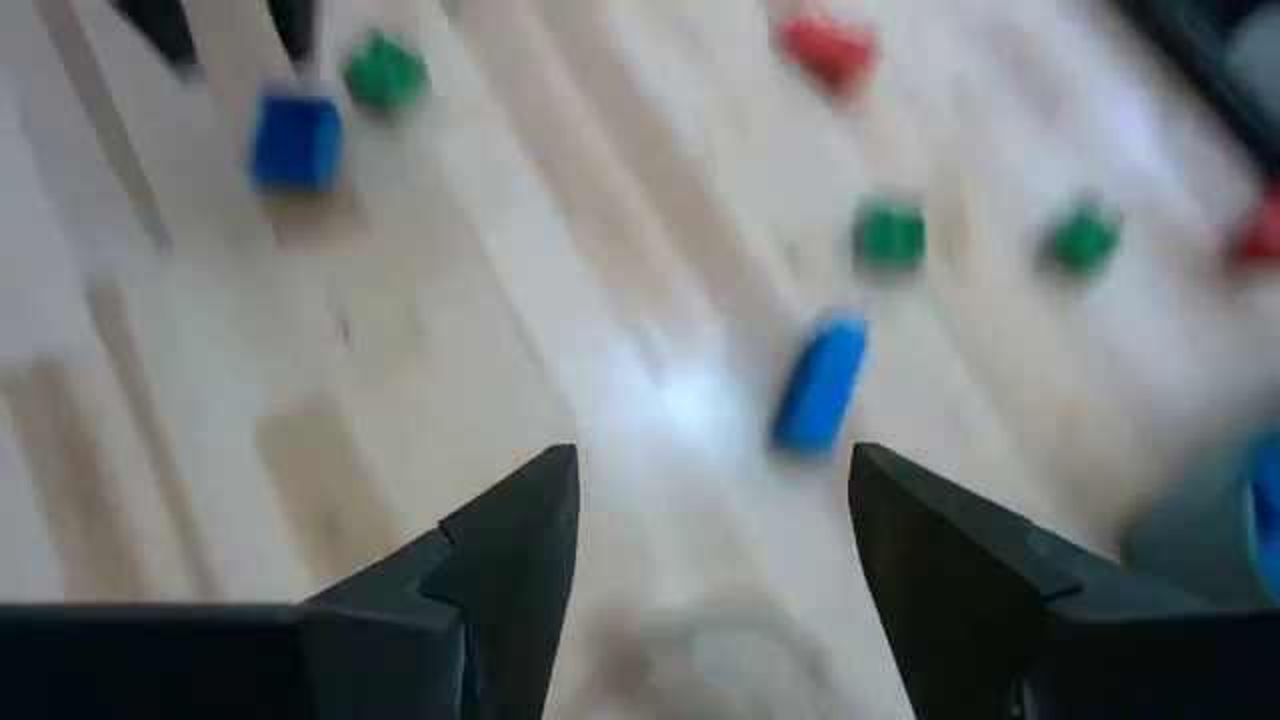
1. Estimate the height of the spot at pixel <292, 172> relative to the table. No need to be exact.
2 centimetres
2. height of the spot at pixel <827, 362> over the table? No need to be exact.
3 centimetres
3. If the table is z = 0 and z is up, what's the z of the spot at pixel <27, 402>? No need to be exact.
0 centimetres
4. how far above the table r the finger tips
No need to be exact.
20 centimetres
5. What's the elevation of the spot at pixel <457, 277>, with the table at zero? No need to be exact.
0 centimetres
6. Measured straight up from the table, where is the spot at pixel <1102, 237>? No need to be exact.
2 centimetres
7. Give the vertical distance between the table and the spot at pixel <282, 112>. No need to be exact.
2 centimetres
